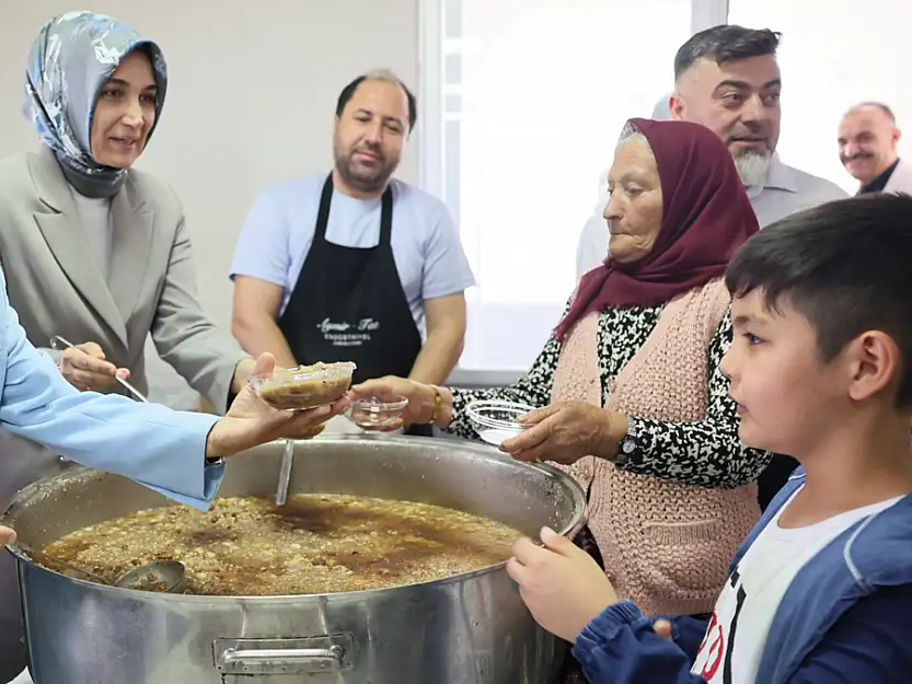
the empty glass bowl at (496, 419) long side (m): 0.10
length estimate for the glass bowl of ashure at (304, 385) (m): 0.12
